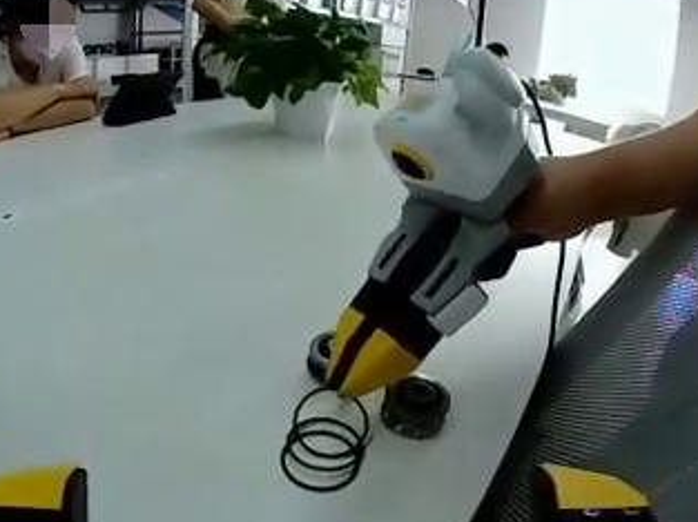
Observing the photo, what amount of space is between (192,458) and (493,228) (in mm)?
207

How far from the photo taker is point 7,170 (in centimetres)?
65.0

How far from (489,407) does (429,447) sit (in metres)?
0.06

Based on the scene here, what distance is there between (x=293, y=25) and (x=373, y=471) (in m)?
0.88

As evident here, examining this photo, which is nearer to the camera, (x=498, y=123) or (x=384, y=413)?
(x=498, y=123)

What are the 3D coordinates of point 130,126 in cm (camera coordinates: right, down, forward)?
(-51.2, -31.9, 99.6)

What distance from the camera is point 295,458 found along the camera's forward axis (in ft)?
0.80

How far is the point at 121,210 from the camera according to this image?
1.743 ft

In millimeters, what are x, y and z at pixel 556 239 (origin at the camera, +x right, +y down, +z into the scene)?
(134, -13, 285)

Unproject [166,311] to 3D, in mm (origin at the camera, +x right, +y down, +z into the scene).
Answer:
(-147, 41, 360)

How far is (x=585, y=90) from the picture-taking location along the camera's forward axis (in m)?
4.77

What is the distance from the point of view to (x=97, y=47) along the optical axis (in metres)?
2.48

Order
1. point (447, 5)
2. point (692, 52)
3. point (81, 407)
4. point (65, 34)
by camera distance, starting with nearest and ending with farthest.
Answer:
point (81, 407) < point (65, 34) < point (692, 52) < point (447, 5)

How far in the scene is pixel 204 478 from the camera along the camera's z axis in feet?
0.74

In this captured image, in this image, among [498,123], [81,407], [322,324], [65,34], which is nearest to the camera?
[498,123]

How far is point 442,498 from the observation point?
9.07 inches

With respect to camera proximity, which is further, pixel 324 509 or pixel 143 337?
pixel 143 337

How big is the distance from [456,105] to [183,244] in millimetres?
340

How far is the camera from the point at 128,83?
0.98 m

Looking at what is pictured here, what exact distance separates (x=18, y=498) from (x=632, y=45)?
599.1 cm

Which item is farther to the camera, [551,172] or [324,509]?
[551,172]

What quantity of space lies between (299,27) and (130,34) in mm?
2425

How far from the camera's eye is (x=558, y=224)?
0.27 m
